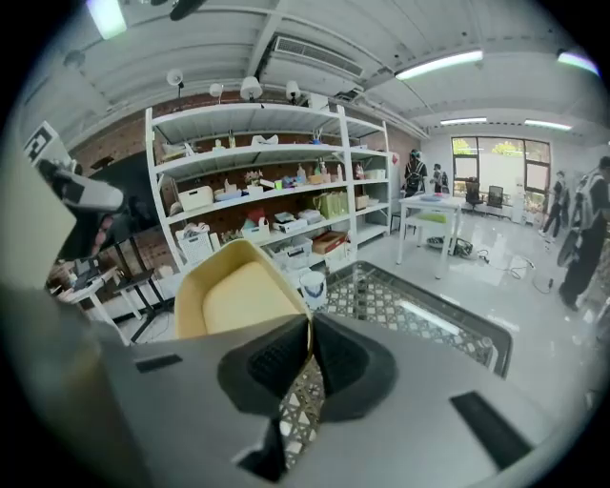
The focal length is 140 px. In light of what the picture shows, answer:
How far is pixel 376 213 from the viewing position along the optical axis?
2.615m

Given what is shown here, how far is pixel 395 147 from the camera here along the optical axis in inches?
122.19

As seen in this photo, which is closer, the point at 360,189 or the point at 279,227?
the point at 279,227

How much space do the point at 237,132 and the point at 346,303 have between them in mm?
2039

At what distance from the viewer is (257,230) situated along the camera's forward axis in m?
1.204

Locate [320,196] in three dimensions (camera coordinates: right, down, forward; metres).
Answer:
(0.130, -0.548, 1.661)

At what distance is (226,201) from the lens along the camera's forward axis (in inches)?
42.09

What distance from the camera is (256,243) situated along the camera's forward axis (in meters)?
1.263

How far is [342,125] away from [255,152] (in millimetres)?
1122

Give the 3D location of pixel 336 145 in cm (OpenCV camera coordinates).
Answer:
(46.5, -167.4, 217.0)

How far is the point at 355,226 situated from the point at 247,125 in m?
1.839

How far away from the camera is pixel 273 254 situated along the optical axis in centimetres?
137.1

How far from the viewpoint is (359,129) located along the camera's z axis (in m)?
1.825

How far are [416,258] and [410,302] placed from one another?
1695 mm

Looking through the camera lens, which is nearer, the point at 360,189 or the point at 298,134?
the point at 298,134

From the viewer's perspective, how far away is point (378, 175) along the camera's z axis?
1984 mm

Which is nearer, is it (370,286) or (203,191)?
(370,286)

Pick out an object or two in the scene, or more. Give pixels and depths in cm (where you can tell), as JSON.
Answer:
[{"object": "cup", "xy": [314, 285], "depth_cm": 38.3}, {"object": "container", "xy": [239, 291]}]
